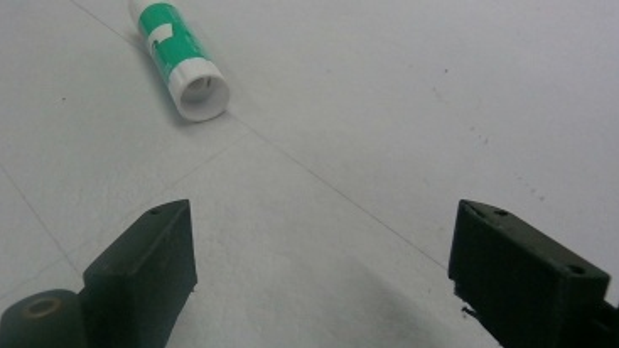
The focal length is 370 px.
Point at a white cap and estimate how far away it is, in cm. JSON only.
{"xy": [199, 90], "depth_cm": 16.1}
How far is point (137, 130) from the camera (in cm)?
17.1
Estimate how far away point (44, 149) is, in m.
0.165
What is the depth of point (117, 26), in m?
0.226
